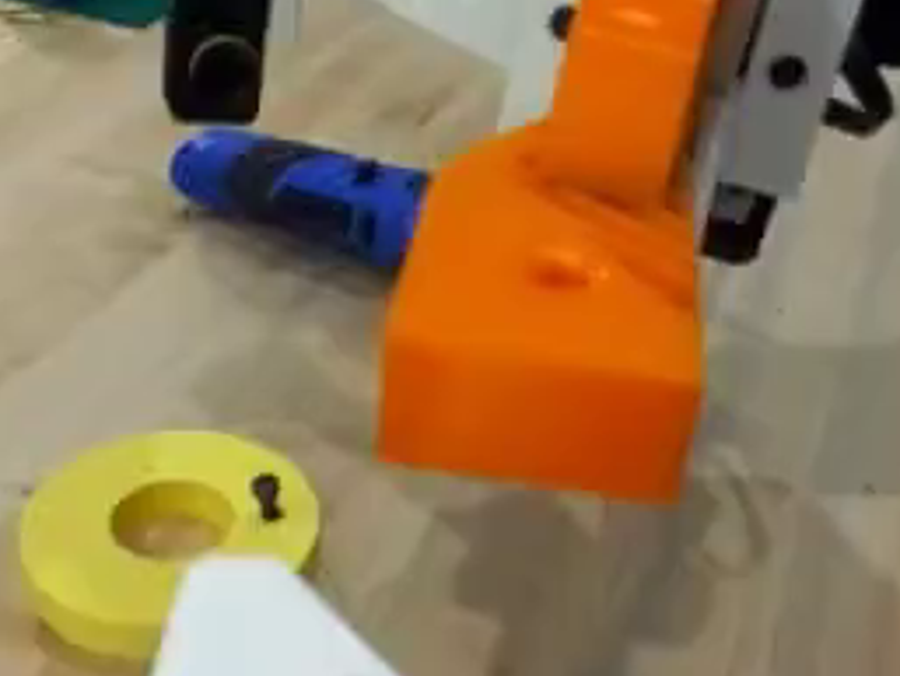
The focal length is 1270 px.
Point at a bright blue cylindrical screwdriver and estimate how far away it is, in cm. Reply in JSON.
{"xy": [299, 183], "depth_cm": 54.3}
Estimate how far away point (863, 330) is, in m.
0.554
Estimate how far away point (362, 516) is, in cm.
42.4
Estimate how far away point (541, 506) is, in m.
0.438
